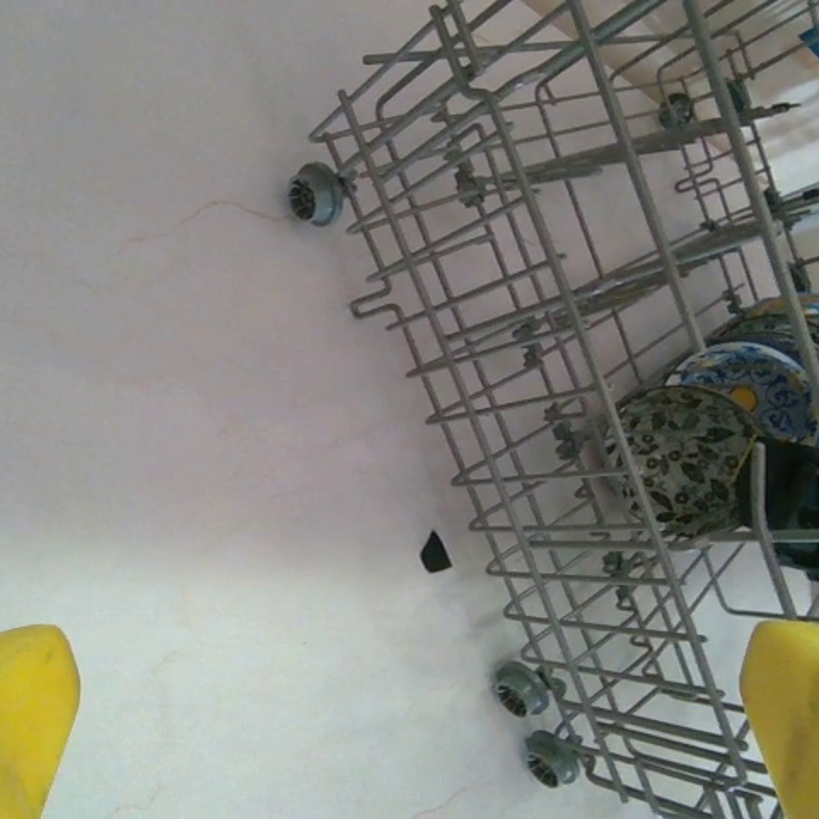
Q1. Could you work out how far sideways the hand must move to line up with the small black fragment at pixel (435, 550)?
[A] left: 21 mm
[B] right: 21 mm
A1. [B]

Q2. Given the gripper's current pointing direction, how far ahead of the fingertips is the small black fragment at pixel (435, 550)?
[A] 161 mm
[B] 96 mm
[C] 459 mm
[D] 272 mm
A2. [D]

